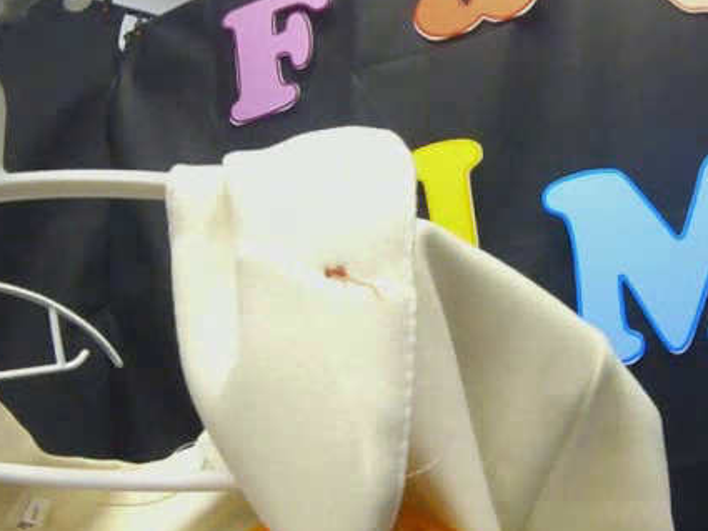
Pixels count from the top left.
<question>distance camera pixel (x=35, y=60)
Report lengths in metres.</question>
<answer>0.995</answer>
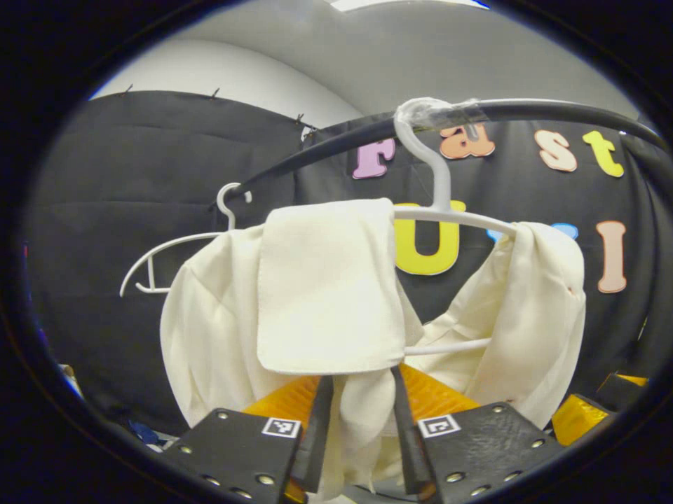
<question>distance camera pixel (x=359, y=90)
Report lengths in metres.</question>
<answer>2.001</answer>
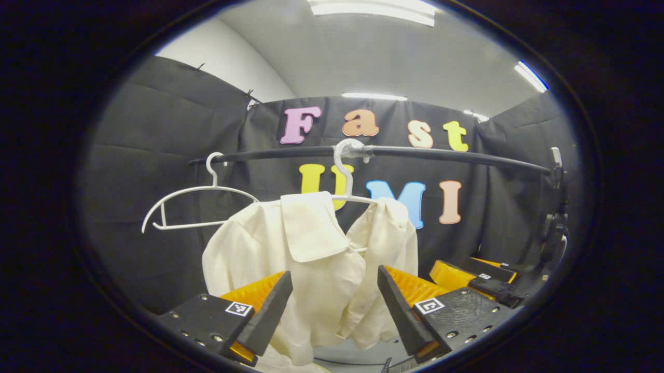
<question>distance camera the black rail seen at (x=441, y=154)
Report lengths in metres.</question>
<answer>0.214</answer>
